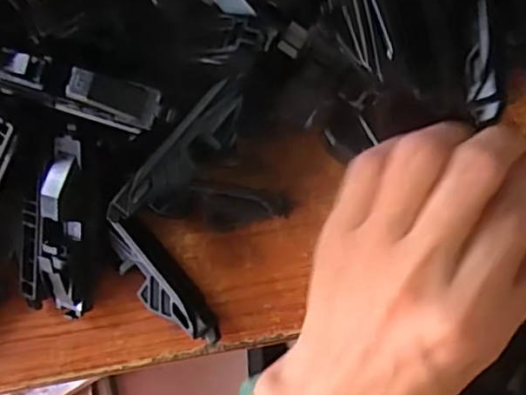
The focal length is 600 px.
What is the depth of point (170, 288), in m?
0.25
